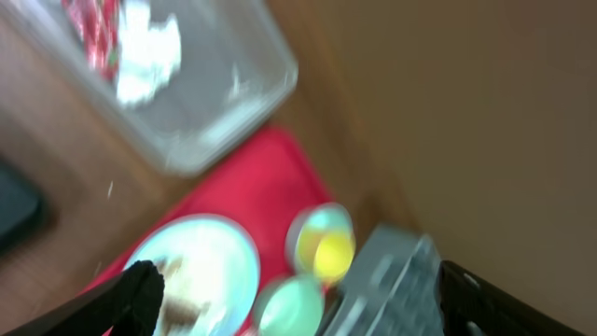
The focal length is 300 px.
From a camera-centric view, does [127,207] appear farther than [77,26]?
Yes

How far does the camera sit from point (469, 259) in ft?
2.324

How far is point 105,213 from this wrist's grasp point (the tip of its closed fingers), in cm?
32.8

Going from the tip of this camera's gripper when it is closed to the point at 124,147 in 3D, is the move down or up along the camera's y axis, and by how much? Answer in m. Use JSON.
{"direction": "up", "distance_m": 0.059}

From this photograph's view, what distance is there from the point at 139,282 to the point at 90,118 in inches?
12.46

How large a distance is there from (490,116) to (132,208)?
0.497m

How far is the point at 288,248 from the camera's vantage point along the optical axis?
0.475m

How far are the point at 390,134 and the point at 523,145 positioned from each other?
21.3cm

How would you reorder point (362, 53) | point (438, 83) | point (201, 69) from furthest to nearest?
point (362, 53)
point (438, 83)
point (201, 69)

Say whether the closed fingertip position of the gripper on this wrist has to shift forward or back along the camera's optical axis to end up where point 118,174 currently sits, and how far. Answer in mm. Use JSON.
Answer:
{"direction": "forward", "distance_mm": 250}

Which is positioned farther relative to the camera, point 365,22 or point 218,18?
point 365,22

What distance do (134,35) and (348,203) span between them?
16.85 inches

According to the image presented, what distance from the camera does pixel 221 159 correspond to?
1.378ft

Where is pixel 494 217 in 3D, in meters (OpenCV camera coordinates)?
(0.371, 0.092, 0.567)

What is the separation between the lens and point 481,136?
46.7cm

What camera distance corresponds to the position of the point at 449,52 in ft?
1.342

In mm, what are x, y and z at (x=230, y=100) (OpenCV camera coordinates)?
(-94, -96, 421)

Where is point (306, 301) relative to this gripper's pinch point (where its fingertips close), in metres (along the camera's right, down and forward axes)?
(0.014, 0.184, 0.399)

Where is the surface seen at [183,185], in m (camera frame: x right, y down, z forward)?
(-0.149, 0.021, 0.391)

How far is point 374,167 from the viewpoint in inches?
24.52

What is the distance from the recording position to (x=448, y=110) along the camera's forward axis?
0.472 m

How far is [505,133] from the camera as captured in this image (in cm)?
44.1

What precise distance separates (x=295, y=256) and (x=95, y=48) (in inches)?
14.09

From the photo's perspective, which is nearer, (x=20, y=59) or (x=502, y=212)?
(x=20, y=59)

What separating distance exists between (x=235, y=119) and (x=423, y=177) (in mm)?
417

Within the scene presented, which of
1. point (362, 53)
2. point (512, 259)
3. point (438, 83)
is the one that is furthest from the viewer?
point (512, 259)

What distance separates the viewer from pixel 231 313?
42.5cm
